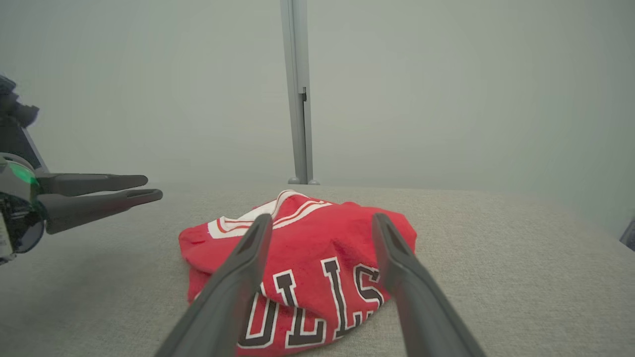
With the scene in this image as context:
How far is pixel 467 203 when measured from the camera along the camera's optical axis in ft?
1.178

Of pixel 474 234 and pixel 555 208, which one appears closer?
pixel 474 234

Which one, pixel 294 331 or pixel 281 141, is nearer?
pixel 294 331

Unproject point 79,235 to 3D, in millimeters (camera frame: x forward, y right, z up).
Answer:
(297, -298, -46)

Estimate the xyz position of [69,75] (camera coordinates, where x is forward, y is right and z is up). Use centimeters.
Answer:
(69.6, -74.3, 37.3)

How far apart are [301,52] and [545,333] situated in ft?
2.132

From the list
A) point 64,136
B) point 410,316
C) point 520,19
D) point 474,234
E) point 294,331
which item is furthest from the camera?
point 64,136

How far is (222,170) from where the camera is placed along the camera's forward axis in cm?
77.9

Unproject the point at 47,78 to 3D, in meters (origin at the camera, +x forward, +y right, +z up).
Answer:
(0.710, -0.835, 0.374)

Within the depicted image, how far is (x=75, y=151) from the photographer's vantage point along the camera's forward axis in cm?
82.5

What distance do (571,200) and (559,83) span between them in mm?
318

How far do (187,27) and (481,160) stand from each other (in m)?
0.825

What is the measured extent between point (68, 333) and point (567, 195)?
3.223 ft

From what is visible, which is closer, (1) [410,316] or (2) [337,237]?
(1) [410,316]

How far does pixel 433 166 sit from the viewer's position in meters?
0.658

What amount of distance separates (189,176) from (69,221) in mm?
685

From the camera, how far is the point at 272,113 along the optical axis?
67.3 centimetres

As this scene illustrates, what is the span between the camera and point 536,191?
0.638 metres

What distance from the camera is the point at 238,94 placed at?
662 mm

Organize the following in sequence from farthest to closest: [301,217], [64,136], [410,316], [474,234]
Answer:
[64,136] > [474,234] > [301,217] > [410,316]

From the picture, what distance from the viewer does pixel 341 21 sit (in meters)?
0.542

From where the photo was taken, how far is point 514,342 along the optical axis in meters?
0.170

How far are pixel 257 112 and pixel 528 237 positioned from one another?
643 mm
